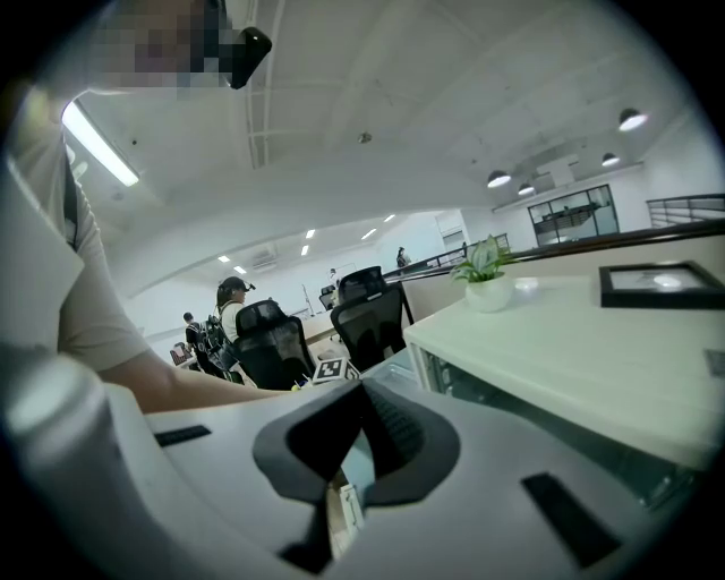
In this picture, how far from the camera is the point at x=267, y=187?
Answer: About 222.9 centimetres.
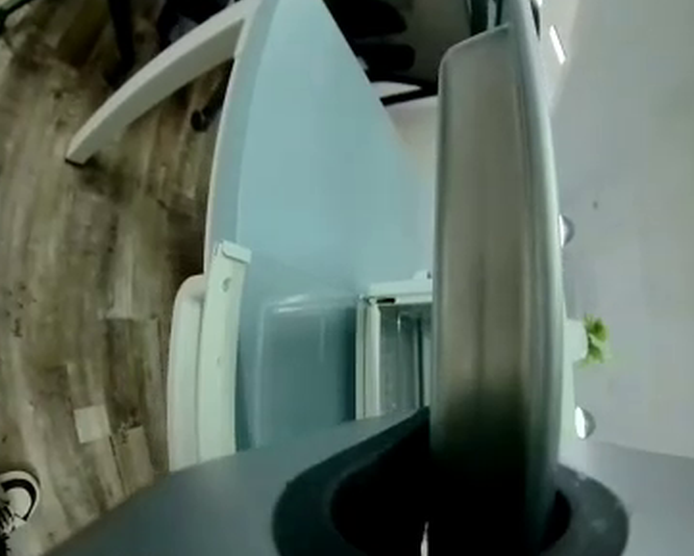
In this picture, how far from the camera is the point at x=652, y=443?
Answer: About 217.7 centimetres.
